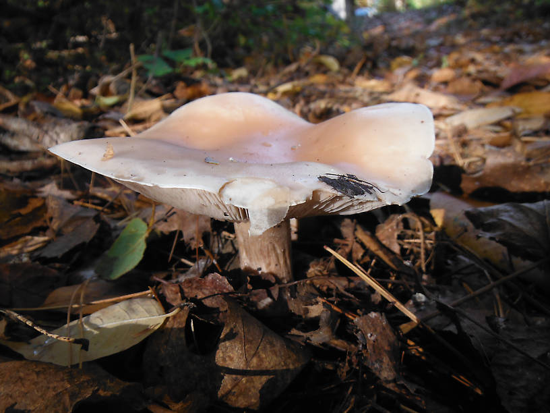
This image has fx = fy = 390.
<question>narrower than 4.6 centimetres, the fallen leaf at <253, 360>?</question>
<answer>yes</answer>
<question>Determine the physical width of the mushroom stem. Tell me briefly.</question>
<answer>About 2.0 centimetres, judging by the image.</answer>
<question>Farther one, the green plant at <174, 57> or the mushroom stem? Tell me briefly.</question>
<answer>It would be the green plant.</answer>
